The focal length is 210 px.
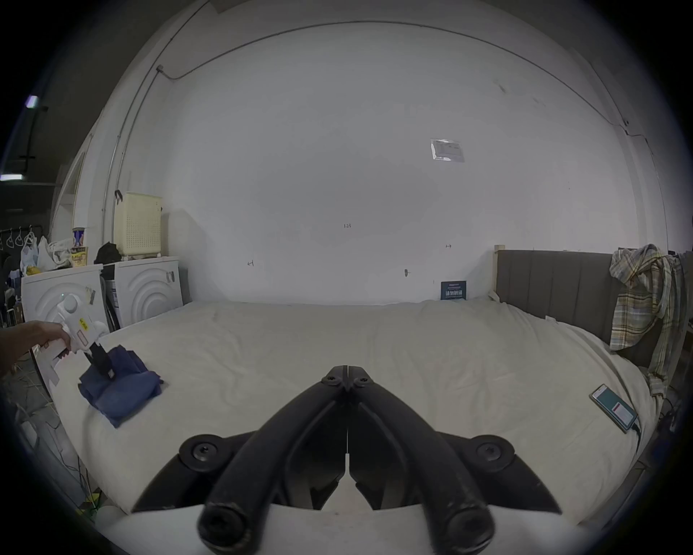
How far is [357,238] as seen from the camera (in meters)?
1.166

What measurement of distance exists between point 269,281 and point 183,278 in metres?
0.820

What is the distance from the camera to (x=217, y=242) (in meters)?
1.248

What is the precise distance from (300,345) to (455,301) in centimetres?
90.5

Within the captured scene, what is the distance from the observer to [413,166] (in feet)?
3.555

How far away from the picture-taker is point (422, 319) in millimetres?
812

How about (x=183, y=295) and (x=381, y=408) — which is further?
(x=183, y=295)

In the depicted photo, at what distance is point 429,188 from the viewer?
1.093m

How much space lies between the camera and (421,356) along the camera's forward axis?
519mm

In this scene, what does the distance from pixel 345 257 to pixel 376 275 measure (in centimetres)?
20.6

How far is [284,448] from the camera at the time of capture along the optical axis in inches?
1.70

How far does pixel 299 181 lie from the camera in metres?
1.154

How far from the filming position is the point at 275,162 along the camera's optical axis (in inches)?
45.27

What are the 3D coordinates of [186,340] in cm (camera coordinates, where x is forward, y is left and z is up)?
(57.4, 58.0, -22.8)

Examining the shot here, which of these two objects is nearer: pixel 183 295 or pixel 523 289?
pixel 523 289

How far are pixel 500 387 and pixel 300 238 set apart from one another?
1.163 metres

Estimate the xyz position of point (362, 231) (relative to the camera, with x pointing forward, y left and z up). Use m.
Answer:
(1.159, -0.091, 0.264)

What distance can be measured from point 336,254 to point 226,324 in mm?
701

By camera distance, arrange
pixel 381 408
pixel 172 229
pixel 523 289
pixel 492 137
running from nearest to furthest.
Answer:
pixel 381 408
pixel 523 289
pixel 492 137
pixel 172 229

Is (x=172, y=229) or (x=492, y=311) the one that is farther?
(x=172, y=229)

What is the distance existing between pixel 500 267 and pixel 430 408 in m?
1.030

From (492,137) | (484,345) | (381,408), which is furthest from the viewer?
(492,137)

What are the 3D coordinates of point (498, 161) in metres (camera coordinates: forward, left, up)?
(1.009, -1.052, 0.804)
